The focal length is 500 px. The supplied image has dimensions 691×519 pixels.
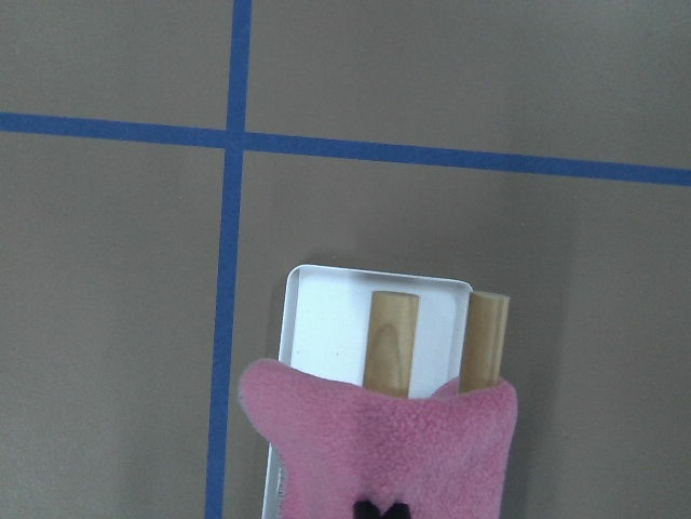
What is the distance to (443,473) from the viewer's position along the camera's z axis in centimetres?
14.3

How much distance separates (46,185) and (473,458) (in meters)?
0.253

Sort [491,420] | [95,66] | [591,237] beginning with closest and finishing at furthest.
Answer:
[491,420]
[95,66]
[591,237]

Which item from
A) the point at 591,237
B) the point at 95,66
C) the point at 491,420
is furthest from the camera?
the point at 591,237

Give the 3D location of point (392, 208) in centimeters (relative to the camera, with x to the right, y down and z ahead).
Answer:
(2.6, -3.1, 28.6)

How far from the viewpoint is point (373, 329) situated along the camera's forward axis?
15.4 centimetres

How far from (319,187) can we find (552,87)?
14.7cm

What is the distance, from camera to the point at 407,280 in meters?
0.288

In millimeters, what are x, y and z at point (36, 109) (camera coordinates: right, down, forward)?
(-166, -82, 268)

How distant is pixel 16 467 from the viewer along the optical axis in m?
0.276

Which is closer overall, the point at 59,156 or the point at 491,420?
the point at 491,420

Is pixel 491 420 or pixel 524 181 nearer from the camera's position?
pixel 491 420

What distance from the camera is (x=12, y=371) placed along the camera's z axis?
27.3cm

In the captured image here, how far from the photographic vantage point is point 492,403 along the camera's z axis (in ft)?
0.521

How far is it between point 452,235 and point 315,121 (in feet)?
0.332

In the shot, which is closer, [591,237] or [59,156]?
[59,156]

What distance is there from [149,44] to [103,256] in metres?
0.117

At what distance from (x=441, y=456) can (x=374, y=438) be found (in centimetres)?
2.0

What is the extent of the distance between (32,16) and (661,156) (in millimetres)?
362

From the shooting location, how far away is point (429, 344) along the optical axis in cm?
29.1

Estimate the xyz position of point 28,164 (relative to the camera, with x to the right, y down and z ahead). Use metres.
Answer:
(-0.170, -0.052, 0.269)

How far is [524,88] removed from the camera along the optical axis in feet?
0.949

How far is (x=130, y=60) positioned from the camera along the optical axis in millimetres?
270
